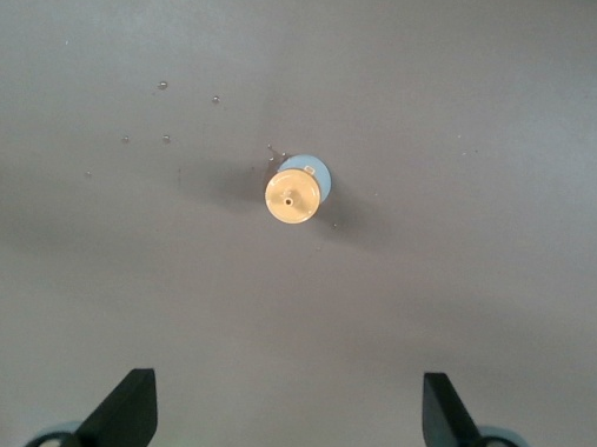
the sauce bottle near (296, 191) camera distance:
43.9 centimetres.
the surface at (110, 219) camera distance:
62.4 centimetres.
the surface at (411, 167) camera distance:
58.2 centimetres.
the surface at (349, 234) camera distance:
60.4 centimetres.
the surface at (336, 117) camera distance:
57.7 centimetres.
the surface at (448, 384) camera distance:
14.5 centimetres.
camera depth of the surface at (488, 288):
60.4 centimetres.
the surface at (157, 188) camera depth:
61.2 centimetres.
